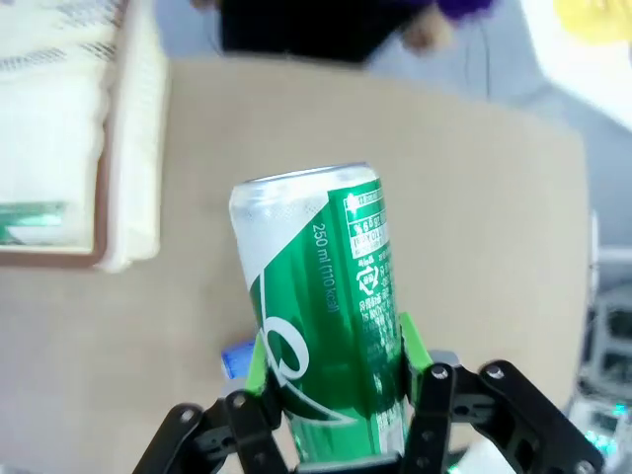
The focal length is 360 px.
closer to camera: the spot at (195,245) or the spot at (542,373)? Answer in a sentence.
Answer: It looks like the spot at (195,245) is nearer.
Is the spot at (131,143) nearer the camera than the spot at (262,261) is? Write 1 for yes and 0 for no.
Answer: 0
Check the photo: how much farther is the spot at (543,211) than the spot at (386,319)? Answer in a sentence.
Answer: The spot at (543,211) is 45.3 centimeters farther back.
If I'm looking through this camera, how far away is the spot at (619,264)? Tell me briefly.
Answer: Depth: 183.9 centimeters.
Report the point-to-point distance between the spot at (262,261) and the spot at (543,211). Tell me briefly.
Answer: approx 63.4 centimeters
